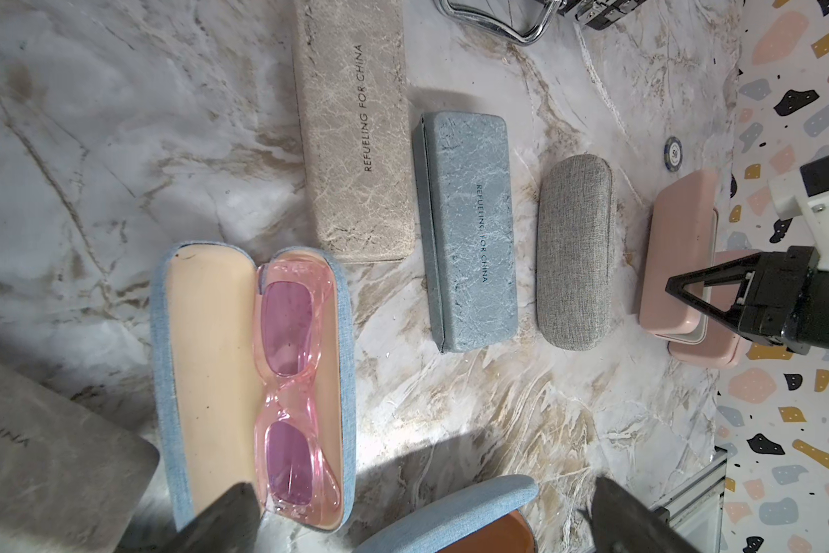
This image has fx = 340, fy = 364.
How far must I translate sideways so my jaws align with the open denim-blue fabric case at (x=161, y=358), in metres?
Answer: That's 0.116 metres to the left.
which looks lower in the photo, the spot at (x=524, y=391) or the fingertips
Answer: The fingertips are lower in the photo.
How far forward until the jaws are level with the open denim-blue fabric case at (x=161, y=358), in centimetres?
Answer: 6.2 centimetres.
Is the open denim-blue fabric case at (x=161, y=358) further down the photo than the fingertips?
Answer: No.
